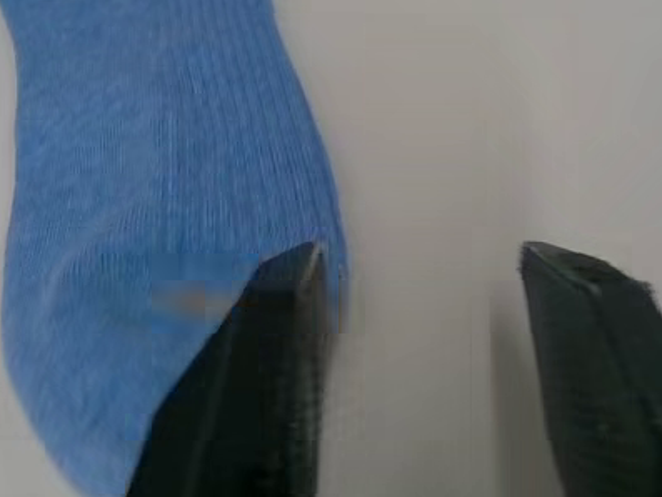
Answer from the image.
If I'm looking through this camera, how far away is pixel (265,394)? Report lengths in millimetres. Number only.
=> 67
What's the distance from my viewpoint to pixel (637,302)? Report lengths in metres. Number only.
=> 0.071
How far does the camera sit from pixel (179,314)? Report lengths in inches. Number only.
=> 4.5
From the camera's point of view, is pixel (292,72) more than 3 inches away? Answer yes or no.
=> Yes.
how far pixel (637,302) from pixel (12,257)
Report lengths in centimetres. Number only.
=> 11.9
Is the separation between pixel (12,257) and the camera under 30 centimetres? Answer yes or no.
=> Yes.
